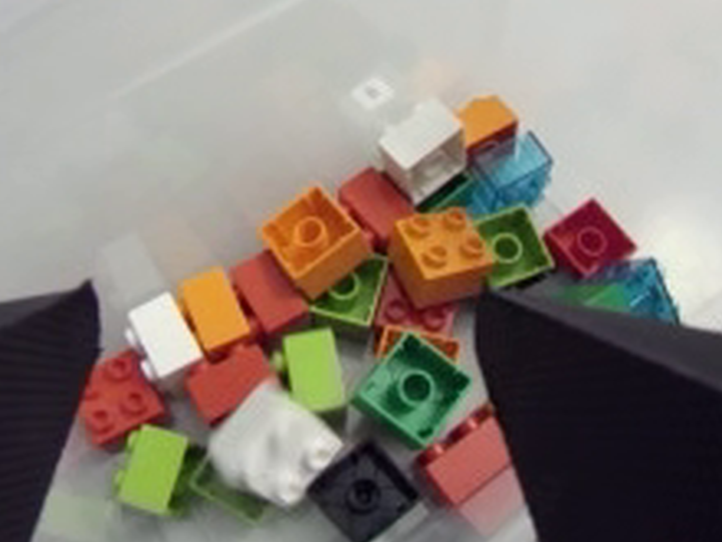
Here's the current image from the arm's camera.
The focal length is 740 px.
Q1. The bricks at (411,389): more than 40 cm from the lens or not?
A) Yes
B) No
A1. B) No

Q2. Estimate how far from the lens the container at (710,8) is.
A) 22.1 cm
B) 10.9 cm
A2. A) 22.1 cm

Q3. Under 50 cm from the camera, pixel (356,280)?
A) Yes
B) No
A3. A) Yes

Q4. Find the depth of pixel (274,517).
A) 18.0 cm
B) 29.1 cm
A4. B) 29.1 cm

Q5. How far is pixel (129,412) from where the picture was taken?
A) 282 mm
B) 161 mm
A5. A) 282 mm

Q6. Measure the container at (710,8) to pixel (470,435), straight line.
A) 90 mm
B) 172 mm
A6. B) 172 mm

